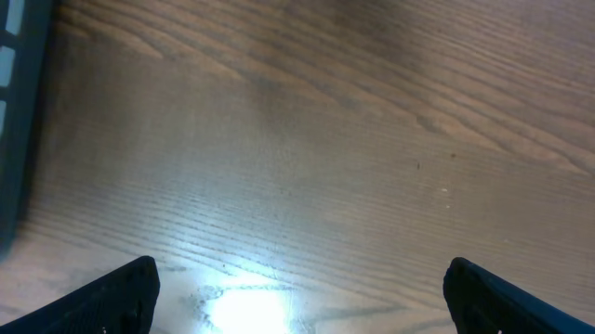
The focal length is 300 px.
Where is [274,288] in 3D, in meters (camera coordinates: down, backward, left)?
(0.117, -0.294, 0.025)

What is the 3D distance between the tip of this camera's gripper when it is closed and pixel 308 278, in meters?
0.21

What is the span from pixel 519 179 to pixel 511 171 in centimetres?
1.3

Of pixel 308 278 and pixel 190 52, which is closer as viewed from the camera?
pixel 190 52

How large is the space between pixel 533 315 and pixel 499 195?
298mm

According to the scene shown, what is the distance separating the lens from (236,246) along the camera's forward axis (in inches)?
11.24

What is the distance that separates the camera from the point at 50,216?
26.3 cm

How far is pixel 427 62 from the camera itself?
0.29 m

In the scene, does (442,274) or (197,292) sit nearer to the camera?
(197,292)

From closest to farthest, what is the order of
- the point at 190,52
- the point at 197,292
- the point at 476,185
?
the point at 190,52
the point at 197,292
the point at 476,185

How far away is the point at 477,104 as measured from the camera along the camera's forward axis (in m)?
0.30

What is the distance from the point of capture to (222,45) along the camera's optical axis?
26.7cm

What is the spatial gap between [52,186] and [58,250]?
0.06m

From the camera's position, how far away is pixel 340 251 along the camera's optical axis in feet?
0.98

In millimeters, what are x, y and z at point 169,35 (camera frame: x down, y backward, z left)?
(-116, -261, 114)

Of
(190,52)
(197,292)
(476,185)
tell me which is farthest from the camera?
(476,185)

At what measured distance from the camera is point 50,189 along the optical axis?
261 millimetres

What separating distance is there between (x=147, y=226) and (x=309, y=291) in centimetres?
16.5

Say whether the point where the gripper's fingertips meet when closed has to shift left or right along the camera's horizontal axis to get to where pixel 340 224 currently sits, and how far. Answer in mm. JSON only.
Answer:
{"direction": "right", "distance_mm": 40}

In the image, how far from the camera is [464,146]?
11.92 inches

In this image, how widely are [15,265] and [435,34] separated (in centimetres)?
43.8

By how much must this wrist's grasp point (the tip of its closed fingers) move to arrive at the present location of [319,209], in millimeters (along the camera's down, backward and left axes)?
(6, -196, -19)

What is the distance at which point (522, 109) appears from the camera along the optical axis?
306 mm

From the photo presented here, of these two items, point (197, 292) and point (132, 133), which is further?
point (197, 292)

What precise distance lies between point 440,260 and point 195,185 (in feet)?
0.84

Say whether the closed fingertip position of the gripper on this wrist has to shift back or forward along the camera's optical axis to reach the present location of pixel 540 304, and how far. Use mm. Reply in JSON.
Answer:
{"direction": "back", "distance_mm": 31}

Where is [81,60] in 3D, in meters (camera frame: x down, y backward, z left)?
(-0.092, -0.255, 0.187)
